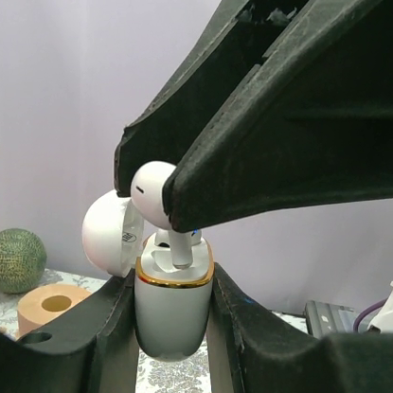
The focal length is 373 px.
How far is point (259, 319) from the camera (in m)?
0.086
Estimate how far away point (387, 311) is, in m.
0.440
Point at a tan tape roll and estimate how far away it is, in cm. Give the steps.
Location: (55, 302)
Edges: (18, 317), (79, 286)
Apparent size = sqrt((79 - 18)^2 + (317 - 286)^2) = 68 px
Physical size: about 9.7 cm
Distance = focal length * physical size / apparent size = 373 * 9.7 / 68 = 53.2 cm
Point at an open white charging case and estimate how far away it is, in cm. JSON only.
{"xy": [172, 314], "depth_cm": 10.9}
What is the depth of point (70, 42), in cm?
67.9
